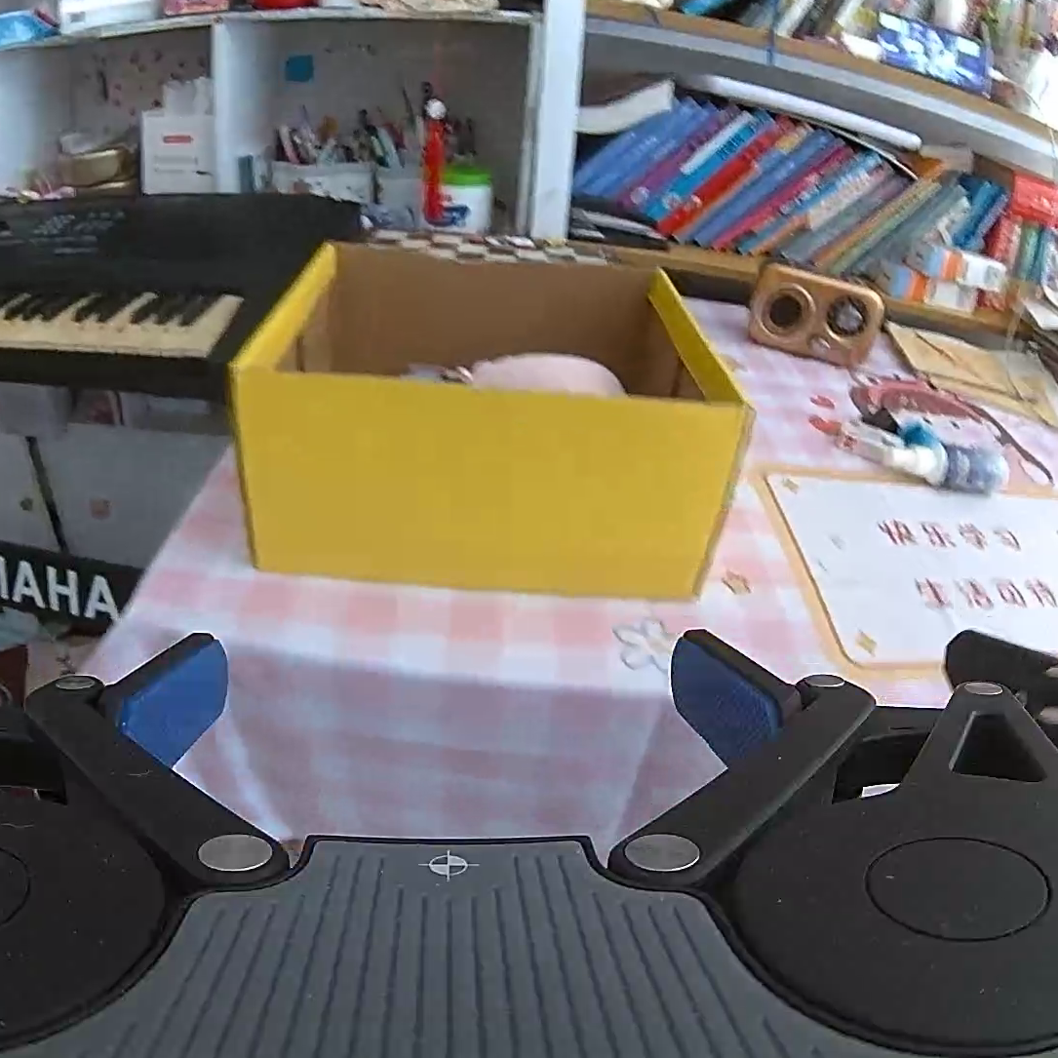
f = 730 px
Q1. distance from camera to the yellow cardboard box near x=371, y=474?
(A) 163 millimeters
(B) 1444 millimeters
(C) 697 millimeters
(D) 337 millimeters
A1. D

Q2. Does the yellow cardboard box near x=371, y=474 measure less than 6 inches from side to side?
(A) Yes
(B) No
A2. B

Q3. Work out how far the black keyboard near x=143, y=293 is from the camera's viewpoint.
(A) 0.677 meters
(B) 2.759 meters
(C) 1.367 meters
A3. A

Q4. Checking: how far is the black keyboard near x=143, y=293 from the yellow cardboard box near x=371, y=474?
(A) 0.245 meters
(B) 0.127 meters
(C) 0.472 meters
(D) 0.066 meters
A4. C

